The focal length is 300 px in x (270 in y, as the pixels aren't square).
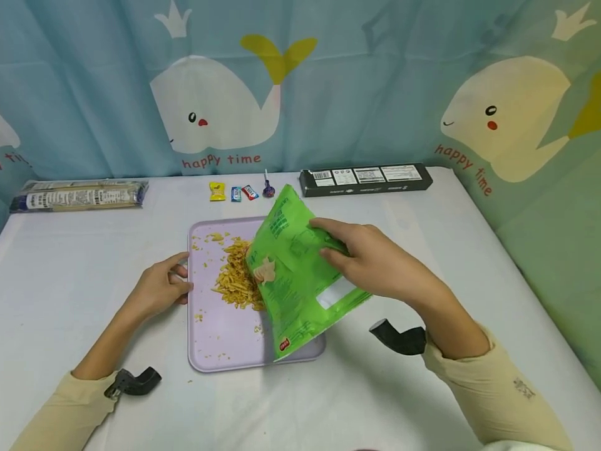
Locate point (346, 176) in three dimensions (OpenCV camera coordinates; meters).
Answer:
(0.100, -0.122, 0.684)

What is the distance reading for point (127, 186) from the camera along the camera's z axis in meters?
0.580

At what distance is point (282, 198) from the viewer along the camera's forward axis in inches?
18.71

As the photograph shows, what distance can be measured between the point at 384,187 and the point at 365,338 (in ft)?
1.195

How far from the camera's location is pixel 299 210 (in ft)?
1.422

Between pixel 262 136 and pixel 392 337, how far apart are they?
46.6 centimetres

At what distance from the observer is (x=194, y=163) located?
637 millimetres

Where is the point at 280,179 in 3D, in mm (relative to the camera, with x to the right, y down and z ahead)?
(-48, -125, 724)

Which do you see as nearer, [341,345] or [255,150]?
[341,345]

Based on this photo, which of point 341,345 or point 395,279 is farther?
point 341,345

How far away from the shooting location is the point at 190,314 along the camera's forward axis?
1.568 ft

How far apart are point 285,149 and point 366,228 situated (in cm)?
40.0

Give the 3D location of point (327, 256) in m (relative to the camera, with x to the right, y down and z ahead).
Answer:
(0.030, 0.039, 0.349)

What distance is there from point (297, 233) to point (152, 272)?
0.778ft

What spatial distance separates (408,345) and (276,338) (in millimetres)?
156

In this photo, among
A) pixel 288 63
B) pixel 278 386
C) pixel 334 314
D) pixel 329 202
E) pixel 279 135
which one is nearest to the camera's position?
pixel 334 314

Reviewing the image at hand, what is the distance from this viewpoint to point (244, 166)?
679 mm

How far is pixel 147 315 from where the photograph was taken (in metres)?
0.398

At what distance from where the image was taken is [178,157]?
605 mm

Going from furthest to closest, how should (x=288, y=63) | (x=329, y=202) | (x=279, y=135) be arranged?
(x=329, y=202) > (x=279, y=135) > (x=288, y=63)

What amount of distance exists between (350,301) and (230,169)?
0.470 meters

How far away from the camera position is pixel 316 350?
472mm

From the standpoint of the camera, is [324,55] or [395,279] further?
[324,55]
